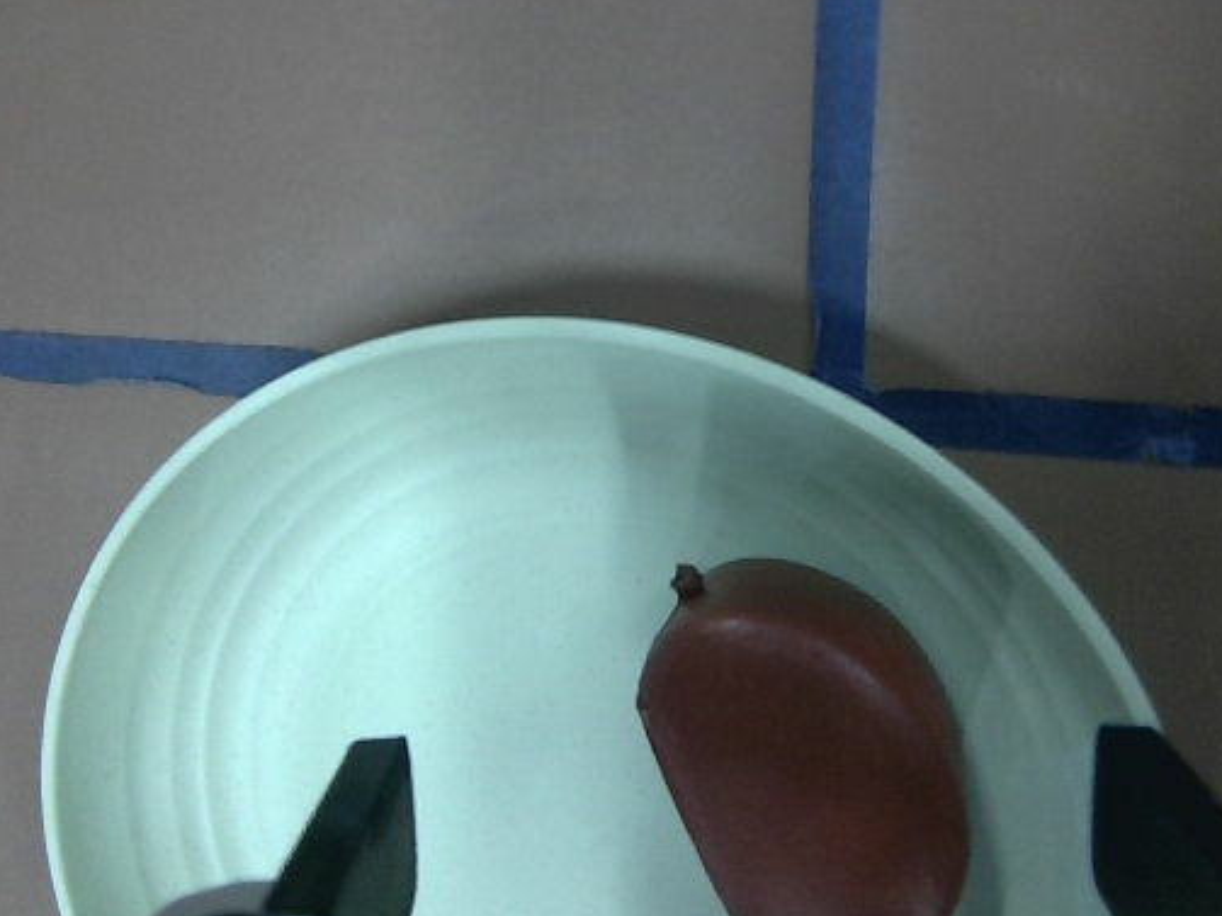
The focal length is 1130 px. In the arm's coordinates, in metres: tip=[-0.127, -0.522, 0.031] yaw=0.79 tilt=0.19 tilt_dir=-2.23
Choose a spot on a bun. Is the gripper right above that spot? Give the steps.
Bun: pixel (812, 749)
Where the gripper would land: (746, 758)
Gap right in the picture ~ 0.009 m
Gap up in the picture ~ 0.002 m
Picture right, in the arm's axes = (cos(yaw), sin(yaw)) = (cos(0.79), sin(0.79)) = (0.704, 0.710)
Picture up, in the arm's axes = (-sin(yaw), cos(yaw)) = (-0.710, 0.704)
Move = gap right * picture right + gap up * picture up = 0.009 * (0.704, 0.710) + 0.002 * (-0.710, 0.704) = (0.005, 0.008) m
Goal = tip + move = (-0.127, -0.522) + (0.005, 0.008) = (-0.122, -0.514) m
Length of the move = sqrt(0.005**2 + 0.008**2) = 0.009 m
Lined up (within 0.02 m)? 0.009 < 0.02, so yes
